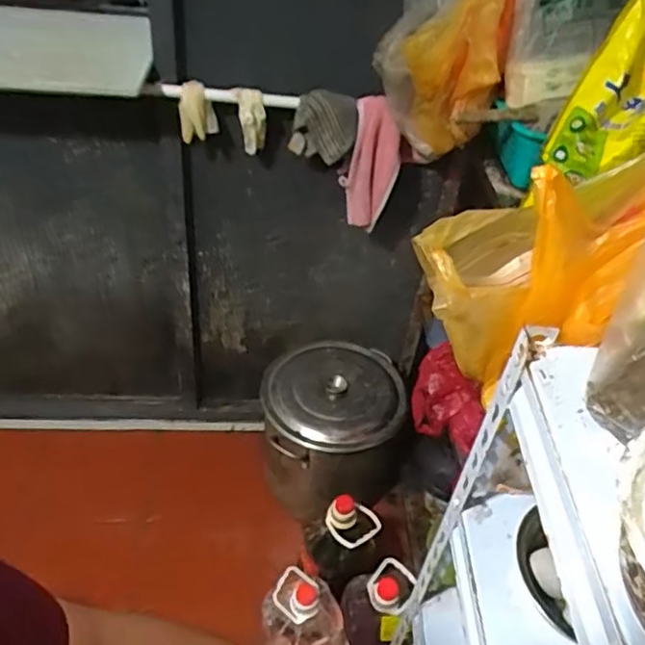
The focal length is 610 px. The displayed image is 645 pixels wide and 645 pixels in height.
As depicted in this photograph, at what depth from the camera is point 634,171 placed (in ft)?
1.69

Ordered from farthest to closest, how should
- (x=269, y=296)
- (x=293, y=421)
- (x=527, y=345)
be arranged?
(x=269, y=296) → (x=293, y=421) → (x=527, y=345)

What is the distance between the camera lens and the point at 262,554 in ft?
5.27

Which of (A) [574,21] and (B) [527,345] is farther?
(A) [574,21]

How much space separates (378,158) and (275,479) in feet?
2.87

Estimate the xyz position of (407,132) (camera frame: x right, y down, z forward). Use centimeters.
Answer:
(17.1, -38.1, 122.9)

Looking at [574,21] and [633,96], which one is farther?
[574,21]

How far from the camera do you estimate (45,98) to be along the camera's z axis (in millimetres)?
1132

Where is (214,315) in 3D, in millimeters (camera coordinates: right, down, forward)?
(-306, -20, 1731)

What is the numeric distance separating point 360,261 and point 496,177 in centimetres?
61.0

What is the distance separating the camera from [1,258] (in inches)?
62.81

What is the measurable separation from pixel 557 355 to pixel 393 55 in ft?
2.71

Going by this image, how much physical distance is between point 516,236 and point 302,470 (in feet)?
3.53

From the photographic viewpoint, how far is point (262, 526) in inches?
64.92

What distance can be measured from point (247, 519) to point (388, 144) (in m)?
1.06

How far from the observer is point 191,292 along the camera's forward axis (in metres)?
1.69

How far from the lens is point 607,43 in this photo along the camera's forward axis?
2.755ft

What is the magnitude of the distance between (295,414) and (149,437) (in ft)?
2.23

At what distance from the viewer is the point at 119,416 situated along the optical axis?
1.97 meters

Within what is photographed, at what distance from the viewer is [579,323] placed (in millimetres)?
515

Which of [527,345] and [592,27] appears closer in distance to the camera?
[527,345]

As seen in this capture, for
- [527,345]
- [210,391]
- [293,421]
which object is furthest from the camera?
[210,391]

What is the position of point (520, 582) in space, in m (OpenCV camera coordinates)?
(0.194, 0.255, 0.600)
